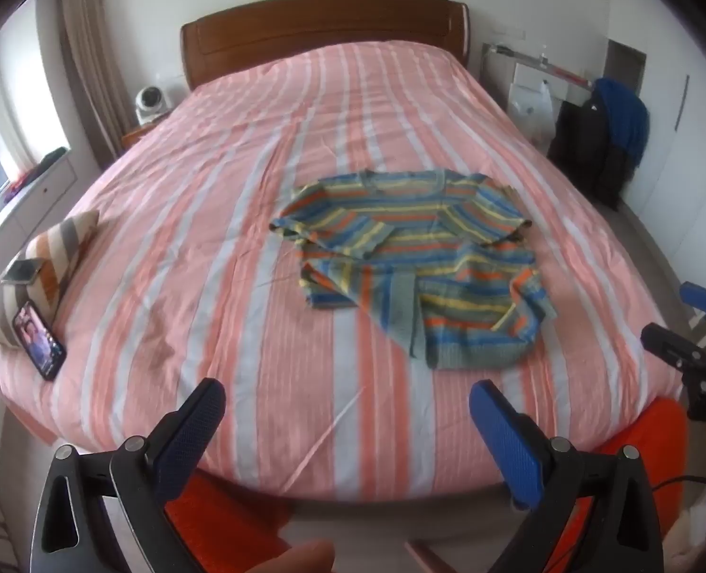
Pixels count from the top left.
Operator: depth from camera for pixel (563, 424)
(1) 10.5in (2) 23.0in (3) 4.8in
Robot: 1
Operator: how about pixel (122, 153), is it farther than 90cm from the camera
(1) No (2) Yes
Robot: 2
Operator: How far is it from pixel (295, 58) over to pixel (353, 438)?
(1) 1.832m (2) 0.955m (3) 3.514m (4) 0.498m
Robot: 1
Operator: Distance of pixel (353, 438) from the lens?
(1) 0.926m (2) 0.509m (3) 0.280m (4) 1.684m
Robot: 3
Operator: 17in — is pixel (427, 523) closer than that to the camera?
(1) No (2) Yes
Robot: 1
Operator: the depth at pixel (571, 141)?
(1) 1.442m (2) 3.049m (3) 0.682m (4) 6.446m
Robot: 1
